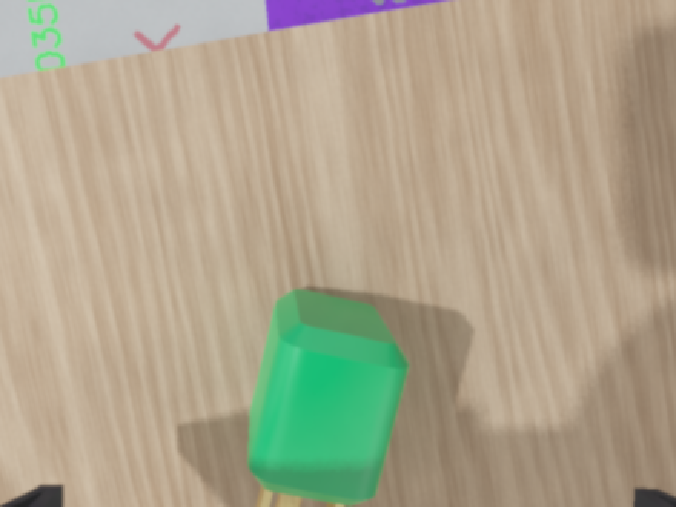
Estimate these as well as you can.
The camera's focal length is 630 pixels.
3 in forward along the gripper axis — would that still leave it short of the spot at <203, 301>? no
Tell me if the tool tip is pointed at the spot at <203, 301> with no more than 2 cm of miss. no
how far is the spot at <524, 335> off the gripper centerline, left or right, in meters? right by 0.040
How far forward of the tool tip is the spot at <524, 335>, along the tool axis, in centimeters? 3.2
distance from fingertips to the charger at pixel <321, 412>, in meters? 0.016
